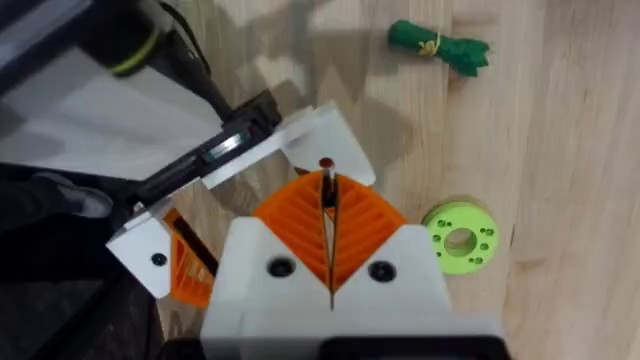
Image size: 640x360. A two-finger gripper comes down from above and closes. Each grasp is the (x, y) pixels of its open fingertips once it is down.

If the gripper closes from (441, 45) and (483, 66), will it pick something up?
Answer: No

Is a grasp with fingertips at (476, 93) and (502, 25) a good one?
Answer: No

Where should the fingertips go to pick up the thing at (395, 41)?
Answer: [[429, 67], [443, 23]]

